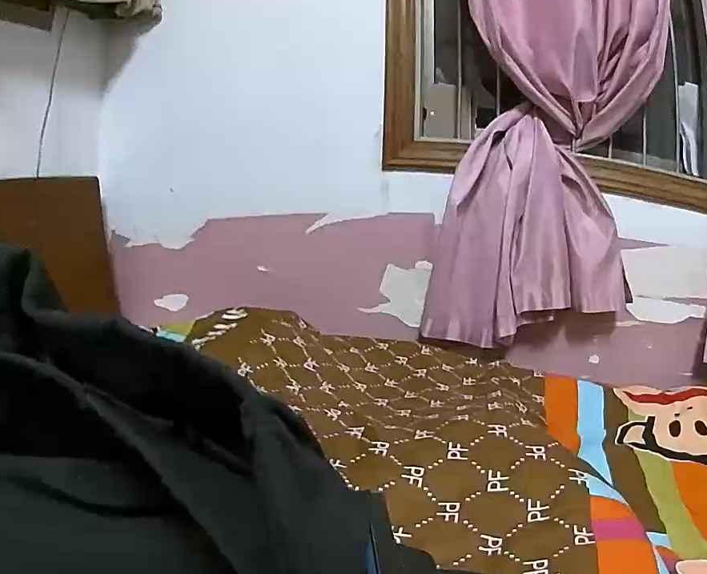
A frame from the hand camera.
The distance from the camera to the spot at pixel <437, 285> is 110.5 cm.
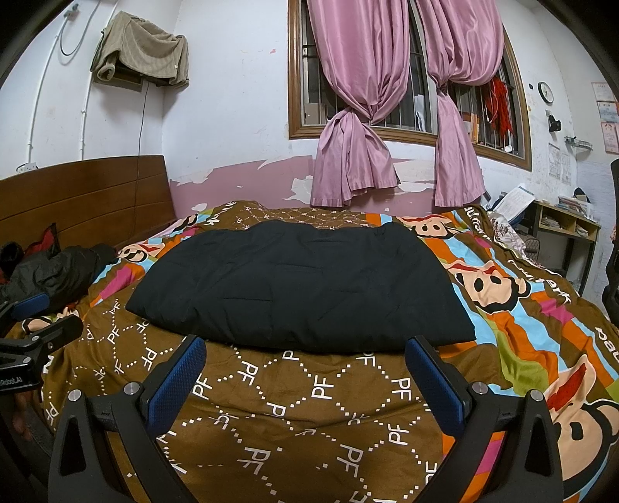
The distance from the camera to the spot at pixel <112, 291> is 47.7 cm.
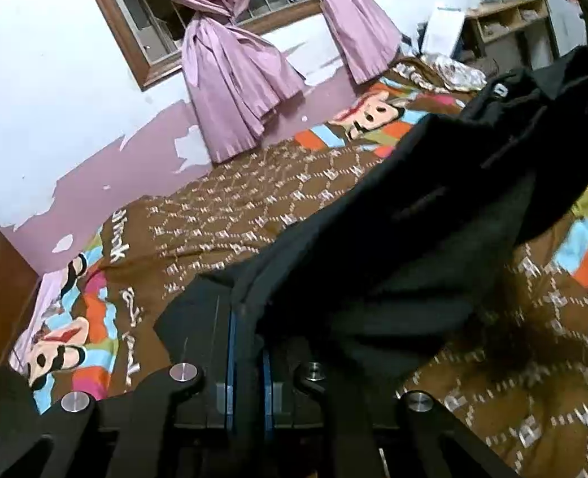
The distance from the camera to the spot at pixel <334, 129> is 120.8 cm.
